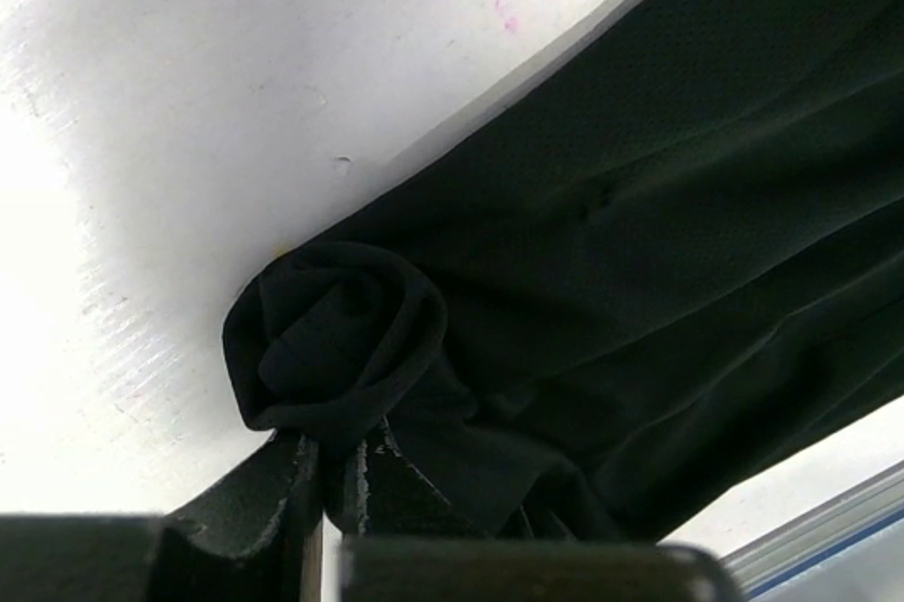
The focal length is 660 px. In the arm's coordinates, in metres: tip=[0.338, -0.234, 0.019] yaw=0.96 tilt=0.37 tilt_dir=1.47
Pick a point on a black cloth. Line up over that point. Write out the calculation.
Black cloth: pixel (641, 291)
Going straight down, the gripper lands at: (333, 378)
Error right in the picture ~ 0.068 m
Error up in the picture ~ 0.022 m
Picture right, in the arm's axes = (cos(yaw), sin(yaw)) = (cos(0.96), sin(0.96)) = (0.574, 0.819)
Picture up, in the arm's axes = (-sin(yaw), cos(yaw)) = (-0.819, 0.574)
Move = error right * picture right + error up * picture up = 0.068 * (0.574, 0.819) + 0.022 * (-0.819, 0.574) = (0.021, 0.068) m
New position = tip + move = (0.338, -0.234) + (0.021, 0.068) = (0.359, -0.166) m
Length of the move = sqrt(0.021**2 + 0.068**2) = 0.071 m
Lined up before the move (within 0.02 m)? 0.071 >= 0.02, so no
